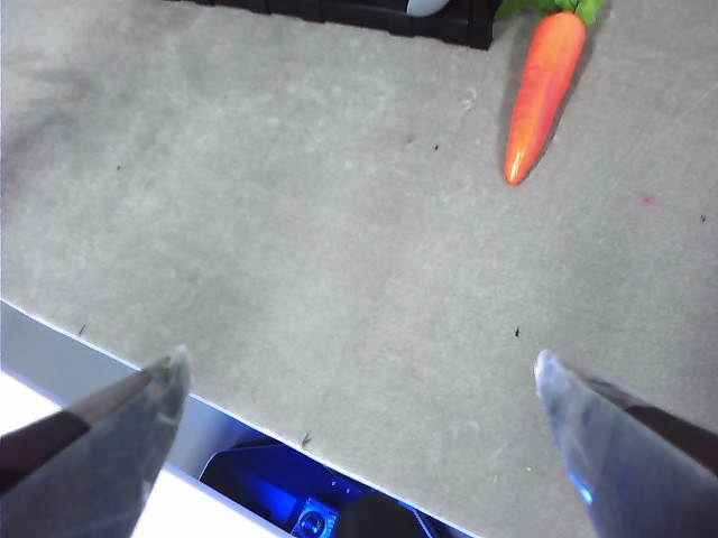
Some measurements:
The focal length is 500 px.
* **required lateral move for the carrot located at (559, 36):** Right
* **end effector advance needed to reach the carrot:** 302 mm
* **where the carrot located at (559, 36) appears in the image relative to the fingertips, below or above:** Above
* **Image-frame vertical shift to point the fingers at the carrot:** Up
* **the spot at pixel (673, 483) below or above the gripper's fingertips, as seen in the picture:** Below
